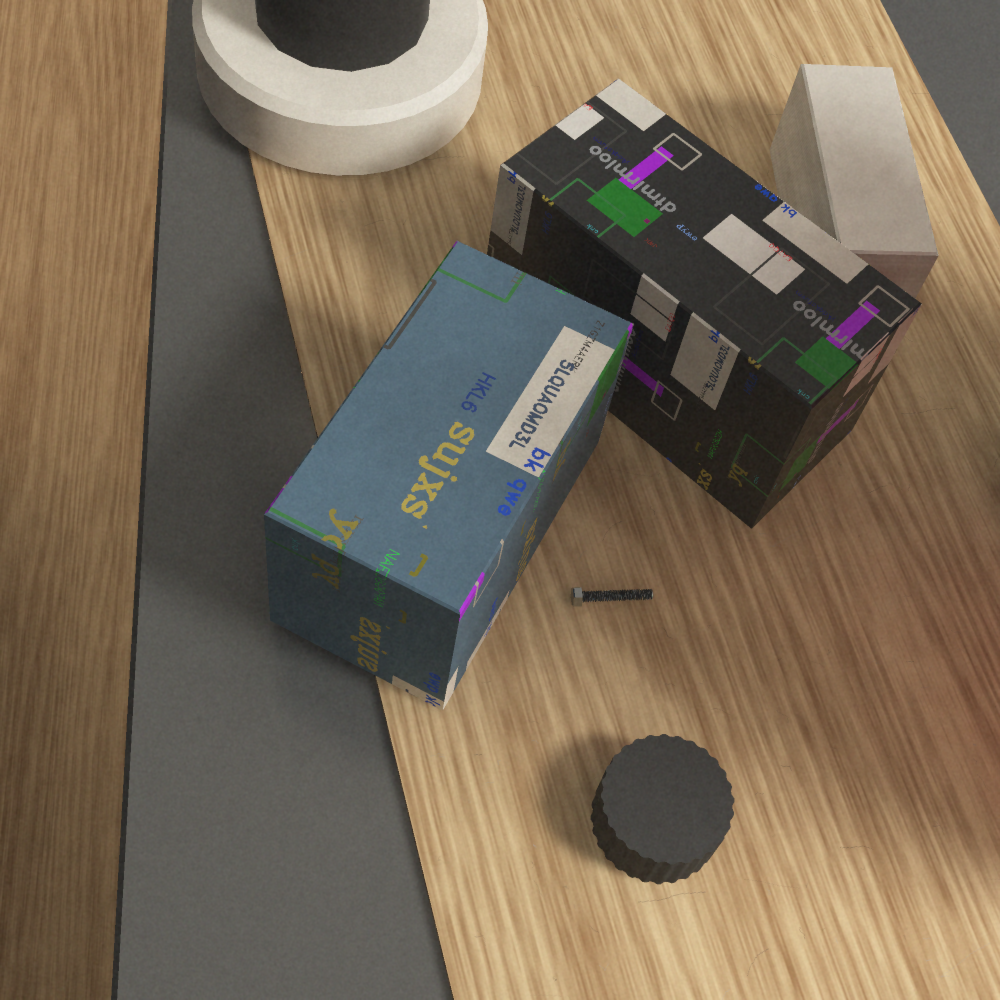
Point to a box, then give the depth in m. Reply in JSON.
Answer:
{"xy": [702, 295], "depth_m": 0.492}

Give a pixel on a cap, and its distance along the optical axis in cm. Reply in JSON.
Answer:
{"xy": [662, 809], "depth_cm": 46.4}

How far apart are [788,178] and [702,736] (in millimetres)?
234

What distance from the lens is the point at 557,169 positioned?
1.681 ft

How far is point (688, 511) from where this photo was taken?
0.542 meters

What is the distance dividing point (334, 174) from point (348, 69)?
0.040 metres

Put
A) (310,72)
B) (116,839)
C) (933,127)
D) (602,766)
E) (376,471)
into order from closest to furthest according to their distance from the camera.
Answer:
(376,471) < (602,766) < (310,72) < (933,127) < (116,839)

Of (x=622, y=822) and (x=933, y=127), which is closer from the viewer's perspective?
(x=622, y=822)

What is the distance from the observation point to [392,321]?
570 millimetres

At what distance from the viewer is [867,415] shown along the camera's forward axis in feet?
1.873

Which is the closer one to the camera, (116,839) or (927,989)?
(927,989)

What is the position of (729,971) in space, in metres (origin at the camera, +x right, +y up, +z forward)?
(0.069, -0.141, 0.462)

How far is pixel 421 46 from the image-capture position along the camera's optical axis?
594 mm

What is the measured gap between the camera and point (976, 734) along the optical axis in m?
0.510

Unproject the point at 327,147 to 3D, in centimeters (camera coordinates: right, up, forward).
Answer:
(-6.5, 13.4, 58.4)

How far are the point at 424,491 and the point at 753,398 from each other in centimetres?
11.5

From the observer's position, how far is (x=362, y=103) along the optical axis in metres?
0.576

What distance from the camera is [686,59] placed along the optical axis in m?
0.655

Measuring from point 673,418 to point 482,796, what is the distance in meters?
0.146
